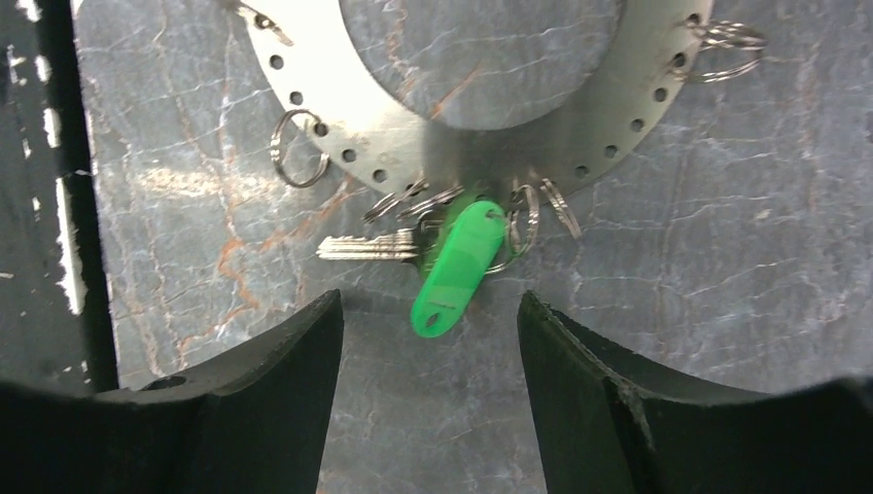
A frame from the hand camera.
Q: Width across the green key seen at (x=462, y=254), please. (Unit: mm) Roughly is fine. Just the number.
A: 21
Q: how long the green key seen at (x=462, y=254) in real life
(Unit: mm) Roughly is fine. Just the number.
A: 50
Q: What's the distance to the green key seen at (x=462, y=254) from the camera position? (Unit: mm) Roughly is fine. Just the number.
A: 138
